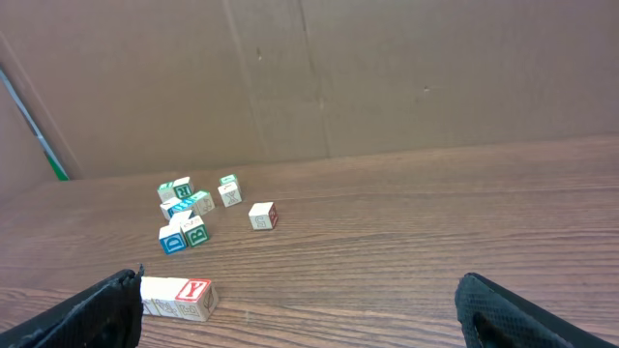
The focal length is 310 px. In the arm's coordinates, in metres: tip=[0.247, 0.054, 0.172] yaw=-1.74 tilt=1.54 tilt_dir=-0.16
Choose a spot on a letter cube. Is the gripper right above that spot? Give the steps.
Letter cube: pixel (172, 242)
Going straight down, the gripper lands: below the picture
Gap right in the picture ≈ -0.239 m
Gap up in the picture ≈ 0.292 m
Picture right, in the arm's axes = (cos(yaw), sin(yaw)) = (cos(-1.74), sin(-1.74)) = (-0.168, -0.986)
Picture up, in the arm's axes = (-sin(yaw), cos(yaw)) = (0.986, -0.168)
Move = gap right × picture right + gap up × picture up = -0.239 × (-0.168, -0.986) + 0.292 × (0.986, -0.168) = (0.328, 0.187) m
Goal = tip + move = (0.247, 0.054) + (0.328, 0.187) = (0.575, 0.241) m
Length of the move = √(0.328² + 0.187²) = 0.378 m
Lined up (within 0.02 m)? 0.378 ≥ 0.02, so no
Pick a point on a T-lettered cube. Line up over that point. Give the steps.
T-lettered cube: pixel (263, 213)
Going straight down, the gripper lands: below the picture
Gap right in the picture ≈ -0.101 m
Gap up in the picture ≈ 0.310 m
Picture right, in the arm's axes = (cos(yaw), sin(yaw)) = (cos(-1.74), sin(-1.74)) = (-0.168, -0.986)
Picture up, in the arm's axes = (-sin(yaw), cos(yaw)) = (0.986, -0.168)
Move = gap right × picture right + gap up × picture up = -0.101 × (-0.168, -0.986) + 0.310 × (0.986, -0.168) = (0.323, 0.048) m
Goal = tip + move = (0.247, 0.054) + (0.323, 0.048) = (0.570, 0.102) m
Length of the move = √(0.323² + 0.048²) = 0.327 m
Already lined up (within 0.02 m)? 0.327 ≥ 0.02, so no
